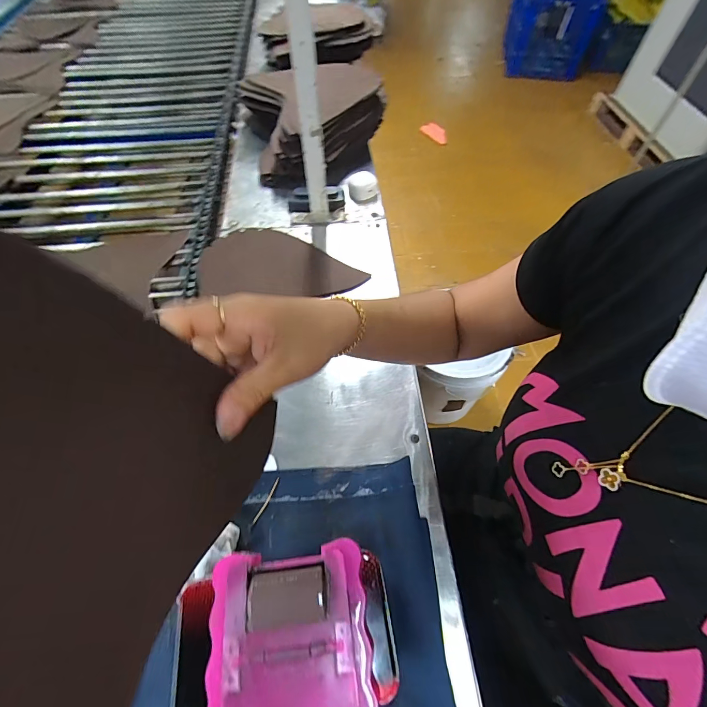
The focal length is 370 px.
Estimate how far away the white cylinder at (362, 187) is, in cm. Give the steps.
Edge pixels: (363, 170), (363, 203)
Actual size ≈ 6.6 cm
Size in the image = 203 - 170 = 33 px
Depth = focal length * actual size / size in the image = 370 * 6.6 / 33 = 74.0 cm
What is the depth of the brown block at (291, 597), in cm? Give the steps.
Edge pixels: (246, 597), (326, 597)
Actual size ≈ 5.6 cm
Size in the image = 326 - 246 = 80 px
Depth = focal length * actual size / size in the image = 370 * 5.6 / 80 = 25.9 cm
